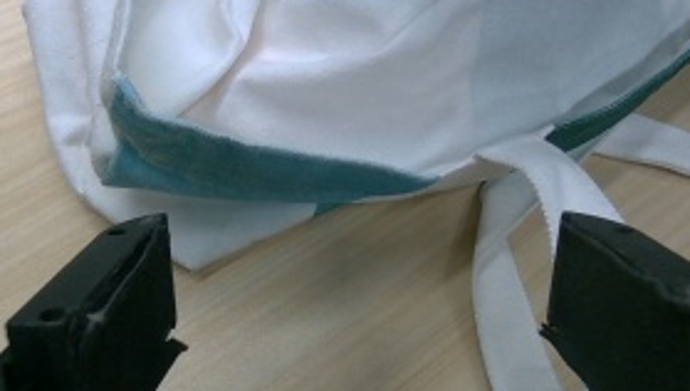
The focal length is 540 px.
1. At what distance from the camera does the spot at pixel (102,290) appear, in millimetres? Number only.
71
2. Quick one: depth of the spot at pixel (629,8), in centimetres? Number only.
21.1
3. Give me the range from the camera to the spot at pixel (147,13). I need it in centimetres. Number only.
17.6
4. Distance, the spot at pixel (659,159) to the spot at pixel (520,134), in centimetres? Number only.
7.3
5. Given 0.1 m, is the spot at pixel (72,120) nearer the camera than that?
No
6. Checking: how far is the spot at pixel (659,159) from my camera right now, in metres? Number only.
0.226
